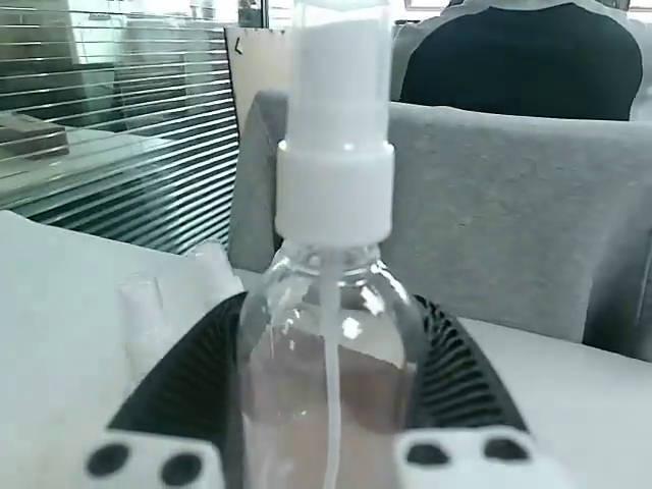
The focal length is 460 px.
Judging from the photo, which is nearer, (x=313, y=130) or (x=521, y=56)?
(x=313, y=130)

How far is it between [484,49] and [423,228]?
11.31 inches

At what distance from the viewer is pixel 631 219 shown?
0.394 m

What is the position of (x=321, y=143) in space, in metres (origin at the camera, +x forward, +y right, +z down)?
(0.097, -0.003, -0.022)

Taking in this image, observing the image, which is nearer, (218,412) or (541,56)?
(218,412)

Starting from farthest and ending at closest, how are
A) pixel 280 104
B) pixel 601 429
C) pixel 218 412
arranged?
pixel 280 104 > pixel 601 429 > pixel 218 412

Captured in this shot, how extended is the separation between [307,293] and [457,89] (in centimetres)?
57.6

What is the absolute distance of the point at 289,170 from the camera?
10.2cm

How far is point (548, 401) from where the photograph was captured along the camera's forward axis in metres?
0.383

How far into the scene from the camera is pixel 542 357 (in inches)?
17.02

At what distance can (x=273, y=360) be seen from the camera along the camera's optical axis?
0.111 m

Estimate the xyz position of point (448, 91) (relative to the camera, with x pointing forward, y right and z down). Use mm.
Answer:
(620, 152, -207)

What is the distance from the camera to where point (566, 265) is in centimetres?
41.6

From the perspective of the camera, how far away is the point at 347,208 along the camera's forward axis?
0.099m

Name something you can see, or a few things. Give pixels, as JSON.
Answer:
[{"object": "clear bottle", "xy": [328, 326]}]

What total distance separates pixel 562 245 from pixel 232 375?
1.253 ft

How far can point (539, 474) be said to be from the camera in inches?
2.89

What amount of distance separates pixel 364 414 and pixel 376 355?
0.015m
